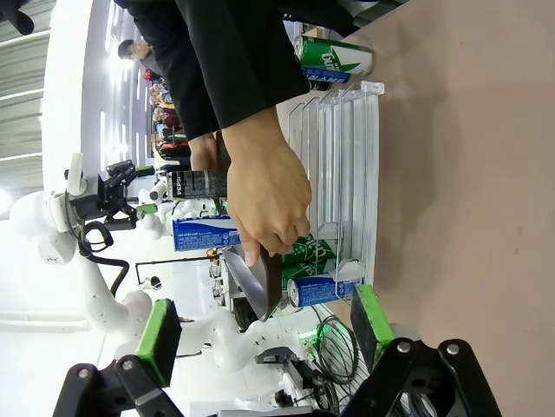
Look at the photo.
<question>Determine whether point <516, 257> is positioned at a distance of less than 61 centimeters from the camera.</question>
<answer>Yep.</answer>
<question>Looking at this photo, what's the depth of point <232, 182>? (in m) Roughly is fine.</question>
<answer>0.34 meters.</answer>
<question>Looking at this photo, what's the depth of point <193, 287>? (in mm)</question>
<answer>3078 millimeters.</answer>
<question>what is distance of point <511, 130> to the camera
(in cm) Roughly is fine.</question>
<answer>26 centimeters.</answer>
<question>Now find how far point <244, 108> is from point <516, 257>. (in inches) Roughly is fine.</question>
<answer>13 inches.</answer>
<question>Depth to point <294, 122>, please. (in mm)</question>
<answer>839 millimeters.</answer>
